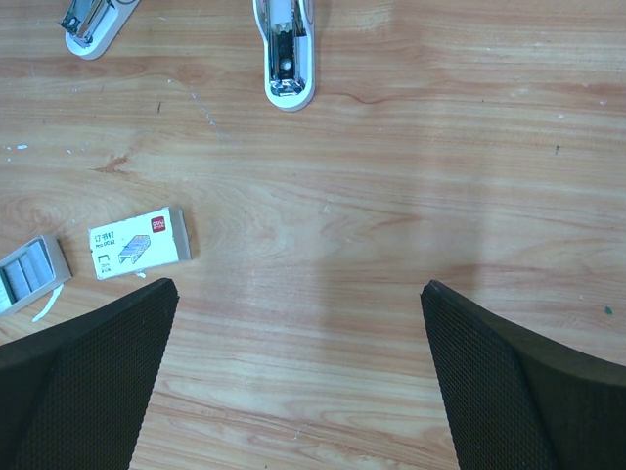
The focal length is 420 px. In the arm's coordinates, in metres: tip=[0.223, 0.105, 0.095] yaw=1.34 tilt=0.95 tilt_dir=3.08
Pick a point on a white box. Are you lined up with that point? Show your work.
White box: at (137, 244)
Spot straight below the gripper: (339, 278)
Error right in the picture ≈ -0.113 m
Error up in the picture ≈ 0.019 m
Picture right, in the arm's axes = (cos(yaw), sin(yaw)) = (cos(1.34), sin(1.34)) = (0.229, 0.973)
Picture up, in the arm's axes = (-sin(yaw), cos(yaw)) = (-0.973, 0.229)
Move = error right × picture right + error up × picture up = -0.113 × (0.229, 0.973) + 0.019 × (-0.973, 0.229) = (-0.044, -0.106) m
New position = tip + move = (0.223, 0.105) + (-0.044, -0.106) = (0.179, -0.001) m
Distance to move = √((-0.044)² + (-0.106)²) = 0.115 m
Lined up (within 0.02 m)? 0.115 ≥ 0.02, so no
